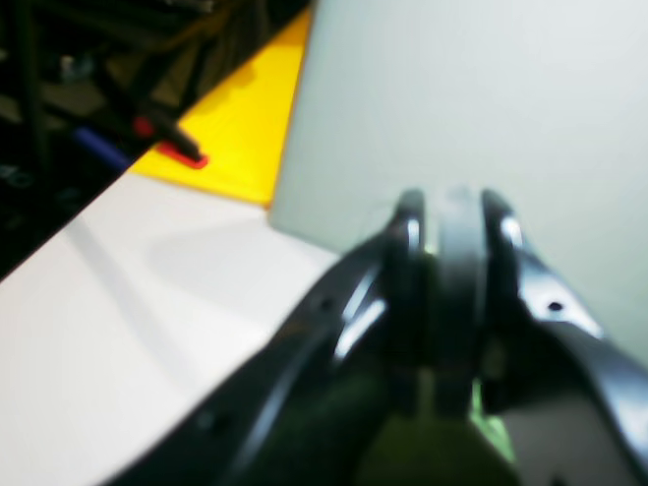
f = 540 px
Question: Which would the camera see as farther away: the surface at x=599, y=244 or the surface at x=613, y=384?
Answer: surface at x=599, y=244

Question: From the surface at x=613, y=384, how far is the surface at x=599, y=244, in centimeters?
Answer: 43.8

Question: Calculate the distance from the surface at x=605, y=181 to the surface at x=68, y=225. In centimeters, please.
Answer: 49.0

